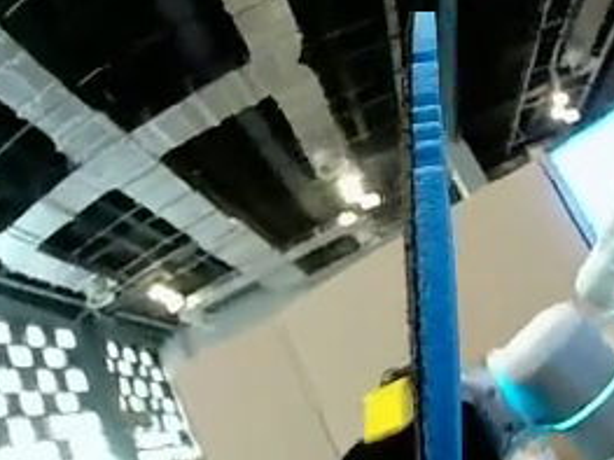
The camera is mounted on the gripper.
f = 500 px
I'm checking: the surface at 138,309 further than 10 m from the camera? Write 1 for yes and 0 for no.
0
Can you tell if the surface at 535,122 is more than 10 m away from the camera? Write 1 for yes and 0 for no.
0
please estimate depth for the surface at 344,274
(in metres)
2.57
Could you tell me how far apart the surface at 503,208 and the surface at 535,122 really are (metres)?
5.52
Which lies at a shorter distance from the camera: the surface at 447,405 or the surface at 54,103?
surface at 447,405
quick q: the surface at 510,197 under 4 m from the cam? Write 1 for yes and 0 for no.
1
